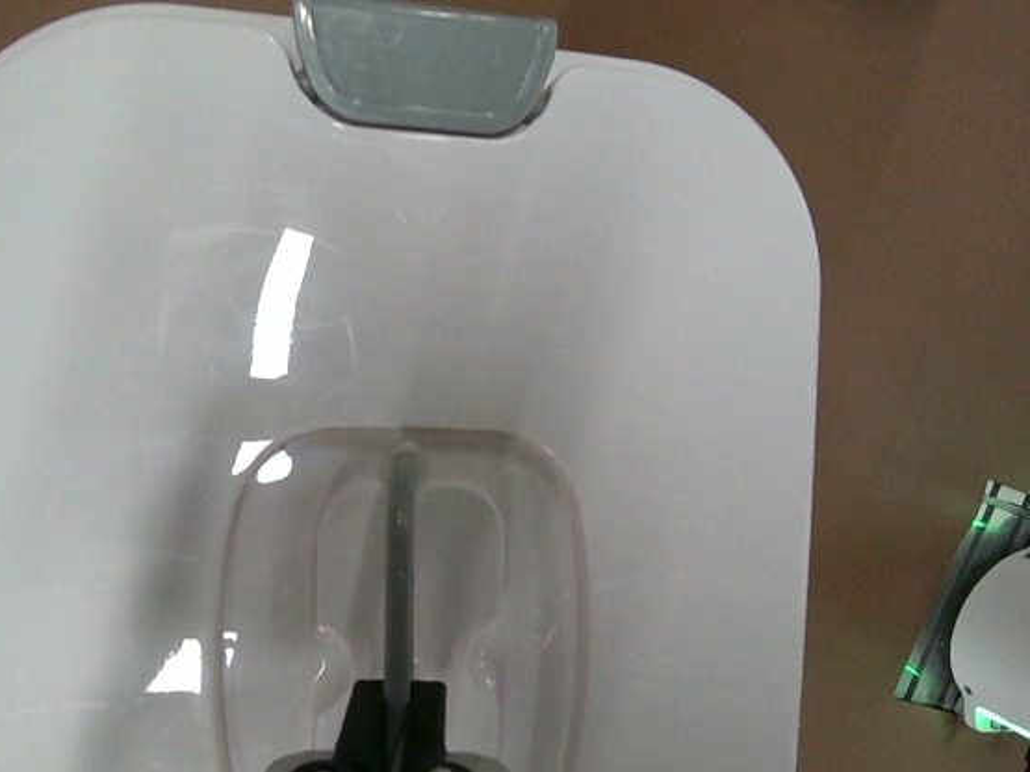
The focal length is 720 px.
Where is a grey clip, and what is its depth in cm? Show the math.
Pixel: (409, 65)
Edge pixels: (301, 55), (547, 79)
Span in pixels = √((547 - 301)² + (79 - 55)²) = 247 px
Actual span ≈ 5.7 cm
Depth = focal length × actual span / span in pixels = 720 × 5.7 / 247 = 16.6 cm
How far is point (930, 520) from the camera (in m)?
0.545
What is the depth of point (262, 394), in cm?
18.4
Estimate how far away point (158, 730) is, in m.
0.185
